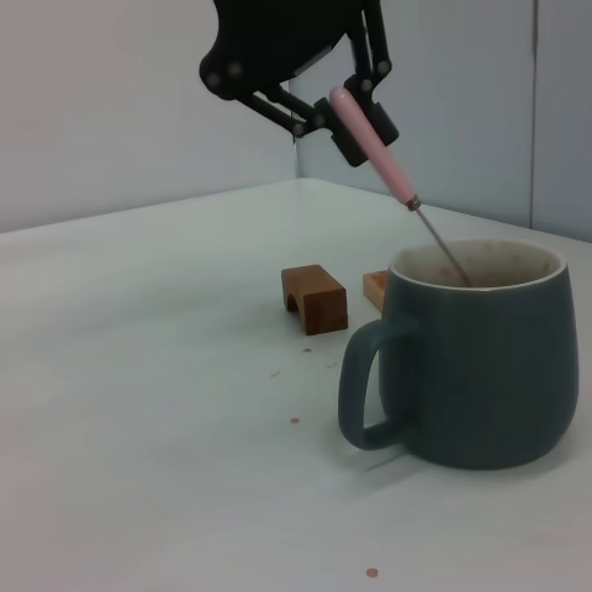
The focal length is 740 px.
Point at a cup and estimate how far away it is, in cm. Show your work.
Position in the image: (479, 363)
Opposite edges: (346, 346), (578, 359)
Size in the image = √((578 - 346)² + (359 - 346)²) = 232 px
Actual size ≈ 10.5 cm
Depth = focal length · actual size / size in the image = 740 · 10.5 / 232 = 33.5 cm
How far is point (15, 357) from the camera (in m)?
0.504
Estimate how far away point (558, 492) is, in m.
0.324
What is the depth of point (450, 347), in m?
0.322
